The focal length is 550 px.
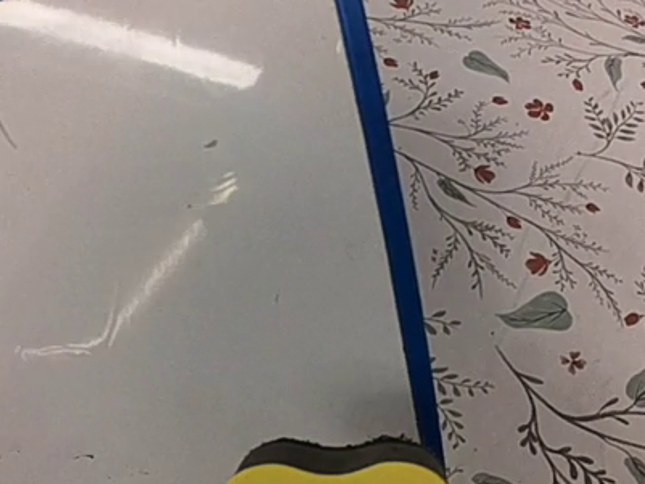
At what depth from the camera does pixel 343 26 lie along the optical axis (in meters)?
0.111

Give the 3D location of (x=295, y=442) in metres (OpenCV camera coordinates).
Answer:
(-0.005, 0.035, 0.090)

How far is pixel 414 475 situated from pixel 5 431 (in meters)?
0.129

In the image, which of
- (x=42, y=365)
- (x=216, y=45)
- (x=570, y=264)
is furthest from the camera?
(x=570, y=264)

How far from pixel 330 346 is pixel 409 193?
151mm

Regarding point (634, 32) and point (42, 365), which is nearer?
point (42, 365)

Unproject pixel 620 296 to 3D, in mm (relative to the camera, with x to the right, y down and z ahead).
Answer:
(139, 24, 229)

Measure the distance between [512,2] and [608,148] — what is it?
0.137 metres

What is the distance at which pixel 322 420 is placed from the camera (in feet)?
0.460

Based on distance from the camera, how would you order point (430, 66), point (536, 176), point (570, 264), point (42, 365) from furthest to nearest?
point (430, 66)
point (536, 176)
point (570, 264)
point (42, 365)

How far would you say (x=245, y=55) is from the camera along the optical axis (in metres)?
0.112

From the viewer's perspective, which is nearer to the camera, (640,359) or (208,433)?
(208,433)

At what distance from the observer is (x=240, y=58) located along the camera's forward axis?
0.113m

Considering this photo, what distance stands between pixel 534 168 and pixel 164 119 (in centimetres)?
21.2

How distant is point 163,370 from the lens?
0.444 ft

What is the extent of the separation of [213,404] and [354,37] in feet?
0.318

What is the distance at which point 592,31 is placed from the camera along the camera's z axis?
323 millimetres

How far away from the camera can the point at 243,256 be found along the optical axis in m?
0.127

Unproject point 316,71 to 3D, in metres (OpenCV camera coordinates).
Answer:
(-0.001, -0.037, 0.114)

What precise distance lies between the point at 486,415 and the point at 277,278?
0.425 feet

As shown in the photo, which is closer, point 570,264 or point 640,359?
point 640,359

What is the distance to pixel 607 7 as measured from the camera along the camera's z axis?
0.336 meters

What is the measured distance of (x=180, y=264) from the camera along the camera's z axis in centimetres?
12.7
